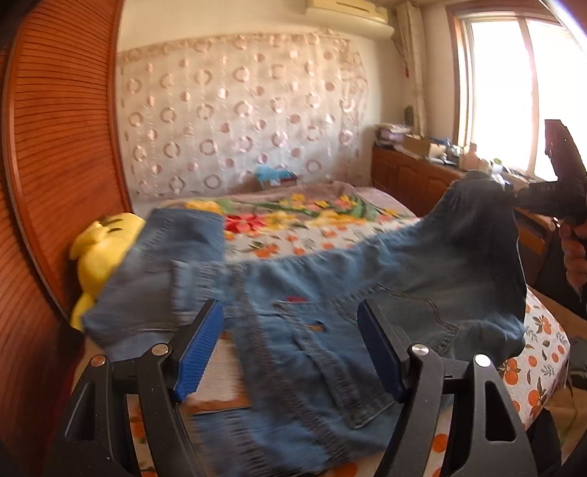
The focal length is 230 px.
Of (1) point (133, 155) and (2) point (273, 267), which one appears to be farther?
(1) point (133, 155)

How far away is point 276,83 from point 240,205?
121.8 cm

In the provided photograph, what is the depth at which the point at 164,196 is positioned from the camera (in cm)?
182.3

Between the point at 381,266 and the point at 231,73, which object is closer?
the point at 381,266

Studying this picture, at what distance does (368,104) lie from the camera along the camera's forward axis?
1.90m

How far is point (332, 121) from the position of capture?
1.91 metres

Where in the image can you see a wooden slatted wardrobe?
[56,161]

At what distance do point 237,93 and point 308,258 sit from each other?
6.126 feet

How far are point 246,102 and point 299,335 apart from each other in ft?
6.41

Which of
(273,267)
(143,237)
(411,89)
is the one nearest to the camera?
(273,267)

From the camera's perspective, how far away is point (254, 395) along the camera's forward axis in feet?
0.48

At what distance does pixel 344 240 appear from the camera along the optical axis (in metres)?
0.41

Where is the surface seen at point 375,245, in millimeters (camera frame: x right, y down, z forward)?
(123, 9, 336)

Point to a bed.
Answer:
(540,354)

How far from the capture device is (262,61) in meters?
1.52

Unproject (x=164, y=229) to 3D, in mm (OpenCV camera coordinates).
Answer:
(-199, -15, 321)

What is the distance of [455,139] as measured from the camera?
1516 mm

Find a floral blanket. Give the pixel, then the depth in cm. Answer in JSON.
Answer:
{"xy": [307, 215], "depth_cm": 114.1}

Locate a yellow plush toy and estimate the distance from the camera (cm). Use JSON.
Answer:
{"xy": [102, 248], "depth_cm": 47.8}

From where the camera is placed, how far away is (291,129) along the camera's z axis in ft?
6.20

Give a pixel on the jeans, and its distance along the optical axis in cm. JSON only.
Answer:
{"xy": [333, 324], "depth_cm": 21.3}

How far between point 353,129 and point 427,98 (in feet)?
2.77
